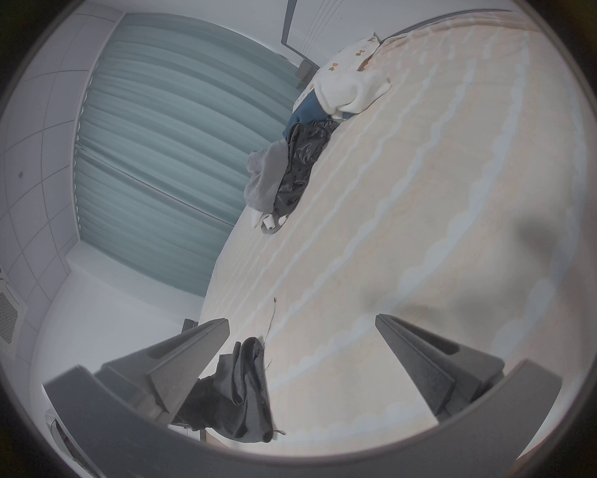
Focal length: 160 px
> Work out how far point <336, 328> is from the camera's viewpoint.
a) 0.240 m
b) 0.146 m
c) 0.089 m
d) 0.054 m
b) 0.146 m
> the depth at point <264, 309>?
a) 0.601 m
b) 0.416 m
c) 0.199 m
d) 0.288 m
d) 0.288 m
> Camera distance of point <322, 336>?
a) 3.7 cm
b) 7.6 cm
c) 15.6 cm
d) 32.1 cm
c) 15.6 cm
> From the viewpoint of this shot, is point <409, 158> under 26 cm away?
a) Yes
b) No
a) Yes
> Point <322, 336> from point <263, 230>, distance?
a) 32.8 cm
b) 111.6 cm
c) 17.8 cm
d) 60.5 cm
a) 32.8 cm
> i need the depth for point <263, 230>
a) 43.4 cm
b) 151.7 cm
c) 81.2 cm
a) 43.4 cm
